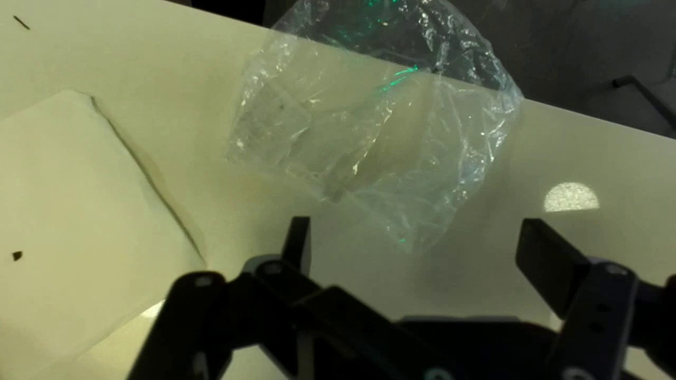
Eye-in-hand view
Range to the surface at (626, 272) in cm?
The surface at (626, 272) sits about 11.4 centimetres away.
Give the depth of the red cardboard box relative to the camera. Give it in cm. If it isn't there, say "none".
none
What's the depth to the surface at (348, 230) in cm?
About 24.7 centimetres from the camera.
